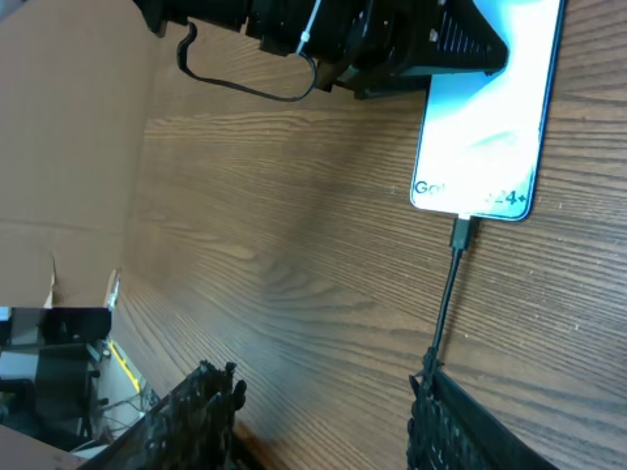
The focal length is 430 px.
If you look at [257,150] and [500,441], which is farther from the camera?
[257,150]

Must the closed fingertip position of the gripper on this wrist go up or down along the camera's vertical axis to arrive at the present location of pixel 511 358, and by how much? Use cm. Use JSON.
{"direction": "down", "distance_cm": 4.3}

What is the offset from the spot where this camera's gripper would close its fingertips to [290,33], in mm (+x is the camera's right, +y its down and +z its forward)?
(-16, -147, 140)

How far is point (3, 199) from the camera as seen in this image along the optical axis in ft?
2.290

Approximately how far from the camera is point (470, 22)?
0.815ft

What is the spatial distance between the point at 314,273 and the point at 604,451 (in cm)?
25.7

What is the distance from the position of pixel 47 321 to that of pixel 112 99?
8.875 feet

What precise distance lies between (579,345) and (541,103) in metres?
0.145

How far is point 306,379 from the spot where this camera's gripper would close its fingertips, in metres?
0.324

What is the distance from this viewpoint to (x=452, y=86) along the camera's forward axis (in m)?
0.303

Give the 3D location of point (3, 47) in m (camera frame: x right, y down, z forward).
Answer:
(-0.477, -0.289, 0.663)

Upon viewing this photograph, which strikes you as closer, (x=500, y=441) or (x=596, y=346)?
(x=500, y=441)

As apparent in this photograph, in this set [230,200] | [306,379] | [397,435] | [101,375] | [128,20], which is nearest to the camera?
[397,435]

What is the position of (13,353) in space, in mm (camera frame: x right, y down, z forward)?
(-1948, 769, 2804)

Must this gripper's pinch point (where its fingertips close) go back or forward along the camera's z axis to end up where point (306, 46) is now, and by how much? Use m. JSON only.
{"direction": "forward", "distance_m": 0.147}

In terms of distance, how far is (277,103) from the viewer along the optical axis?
487 mm

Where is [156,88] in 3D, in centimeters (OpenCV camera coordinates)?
(-29.5, -27.6, 80.2)

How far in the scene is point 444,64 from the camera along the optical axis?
245 millimetres

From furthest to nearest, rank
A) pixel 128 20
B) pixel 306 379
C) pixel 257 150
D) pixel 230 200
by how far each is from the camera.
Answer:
pixel 128 20 > pixel 230 200 > pixel 257 150 > pixel 306 379

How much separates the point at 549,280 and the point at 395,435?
16.5 centimetres

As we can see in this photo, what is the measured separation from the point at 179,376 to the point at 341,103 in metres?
0.437

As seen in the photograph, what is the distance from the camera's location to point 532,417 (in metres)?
0.247

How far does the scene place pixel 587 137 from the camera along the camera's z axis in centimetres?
23.9

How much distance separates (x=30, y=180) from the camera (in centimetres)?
72.0

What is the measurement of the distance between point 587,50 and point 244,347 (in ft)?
1.362

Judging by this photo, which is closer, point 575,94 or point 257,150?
point 575,94

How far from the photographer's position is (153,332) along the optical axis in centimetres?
68.7
